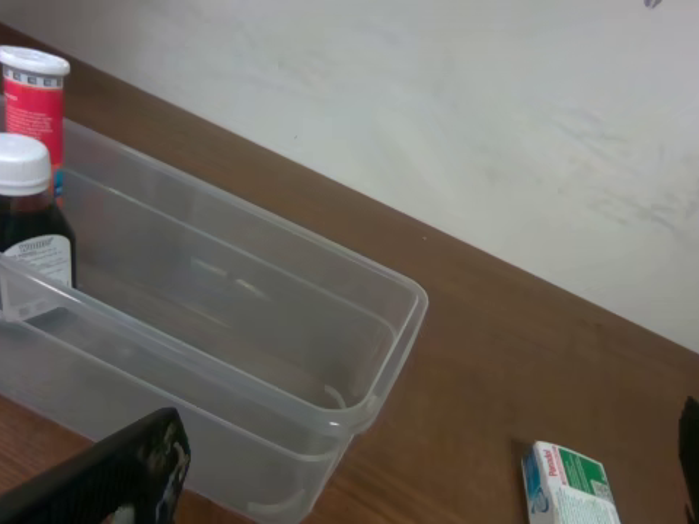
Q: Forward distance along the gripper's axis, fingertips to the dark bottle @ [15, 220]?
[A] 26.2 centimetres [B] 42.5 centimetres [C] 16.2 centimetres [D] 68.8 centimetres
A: [C] 16.2 centimetres
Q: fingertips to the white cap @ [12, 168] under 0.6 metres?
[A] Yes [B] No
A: [A] Yes
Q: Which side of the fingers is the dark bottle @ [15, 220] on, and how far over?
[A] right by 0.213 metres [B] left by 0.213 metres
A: [B] left by 0.213 metres
